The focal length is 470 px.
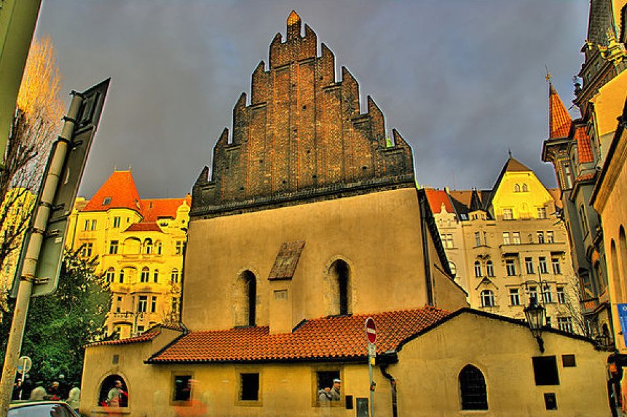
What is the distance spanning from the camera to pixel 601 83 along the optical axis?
27.0 meters

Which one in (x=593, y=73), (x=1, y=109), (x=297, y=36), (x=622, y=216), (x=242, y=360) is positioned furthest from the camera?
(x=593, y=73)

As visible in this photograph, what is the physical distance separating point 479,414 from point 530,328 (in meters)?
2.68

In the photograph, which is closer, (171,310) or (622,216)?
(622,216)

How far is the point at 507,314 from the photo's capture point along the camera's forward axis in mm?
49875

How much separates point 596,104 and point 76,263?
27.2m

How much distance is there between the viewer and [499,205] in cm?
5538

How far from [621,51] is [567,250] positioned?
31954 millimetres

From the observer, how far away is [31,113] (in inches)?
545

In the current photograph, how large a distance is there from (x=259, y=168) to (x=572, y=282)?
1659 inches

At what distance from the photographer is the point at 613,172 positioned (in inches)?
460

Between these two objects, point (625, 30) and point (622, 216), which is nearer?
point (622, 216)

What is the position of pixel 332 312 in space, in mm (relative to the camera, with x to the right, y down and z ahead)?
(728, 3925, 17578)

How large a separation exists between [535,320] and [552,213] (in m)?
47.0

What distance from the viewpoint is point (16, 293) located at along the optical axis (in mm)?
3258

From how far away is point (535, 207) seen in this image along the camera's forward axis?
5491cm

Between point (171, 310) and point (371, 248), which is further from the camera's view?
point (171, 310)

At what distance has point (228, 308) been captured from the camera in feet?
61.5

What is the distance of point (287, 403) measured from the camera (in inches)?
580

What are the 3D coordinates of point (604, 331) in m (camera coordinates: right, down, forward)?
(14.53, 6.16, 23.22)

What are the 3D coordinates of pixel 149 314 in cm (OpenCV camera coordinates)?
(-1781, 1154, 5044)

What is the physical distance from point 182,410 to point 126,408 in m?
2.44

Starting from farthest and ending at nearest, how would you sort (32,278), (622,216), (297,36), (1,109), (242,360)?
(297,36) > (242,360) > (622,216) > (32,278) > (1,109)
